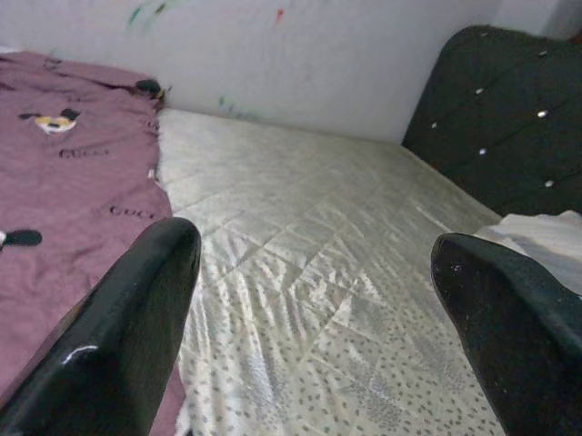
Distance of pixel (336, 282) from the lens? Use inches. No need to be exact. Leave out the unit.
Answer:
28
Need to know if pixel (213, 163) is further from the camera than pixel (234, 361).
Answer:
Yes
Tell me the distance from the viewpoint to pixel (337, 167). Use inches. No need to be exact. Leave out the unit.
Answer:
49
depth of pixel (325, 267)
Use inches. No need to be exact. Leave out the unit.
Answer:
29
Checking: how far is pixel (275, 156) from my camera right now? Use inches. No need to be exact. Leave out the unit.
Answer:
47
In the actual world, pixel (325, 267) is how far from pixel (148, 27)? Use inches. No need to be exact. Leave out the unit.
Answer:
38
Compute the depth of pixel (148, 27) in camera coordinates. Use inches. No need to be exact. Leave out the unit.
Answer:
46
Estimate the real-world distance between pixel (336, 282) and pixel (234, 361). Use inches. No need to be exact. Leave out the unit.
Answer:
11
